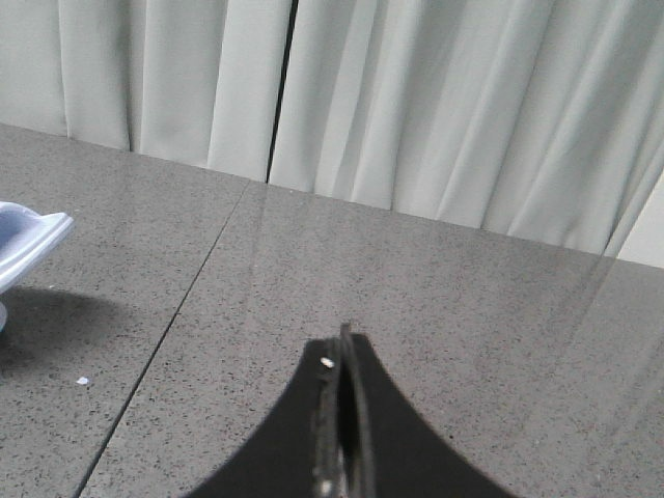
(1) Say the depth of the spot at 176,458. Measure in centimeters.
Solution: 32.7 cm or so.
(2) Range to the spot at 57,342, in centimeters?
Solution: 39.0 cm or so.
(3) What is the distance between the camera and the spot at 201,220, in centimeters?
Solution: Depth: 60.8 cm.
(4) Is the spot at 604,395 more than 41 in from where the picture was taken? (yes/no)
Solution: no
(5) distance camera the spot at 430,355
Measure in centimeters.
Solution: The spot at 430,355 sits about 47.4 cm away.
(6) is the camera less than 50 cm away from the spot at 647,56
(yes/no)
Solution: no
